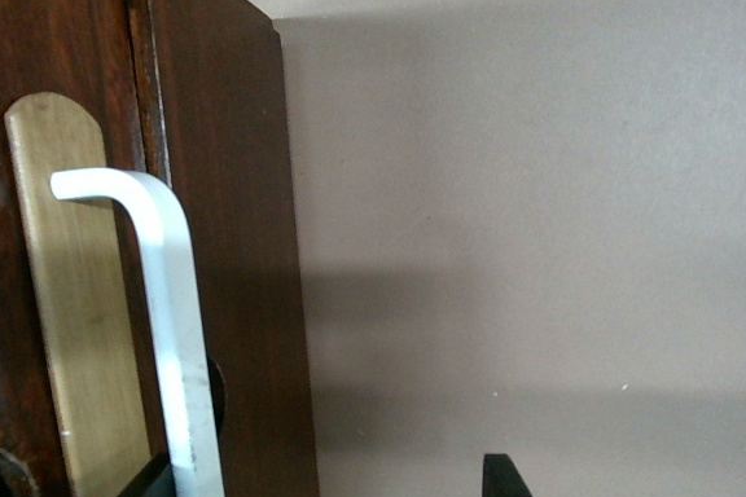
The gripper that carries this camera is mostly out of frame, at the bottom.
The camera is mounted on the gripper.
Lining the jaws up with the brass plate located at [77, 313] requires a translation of 2.7 inches left and 2.3 inches up.
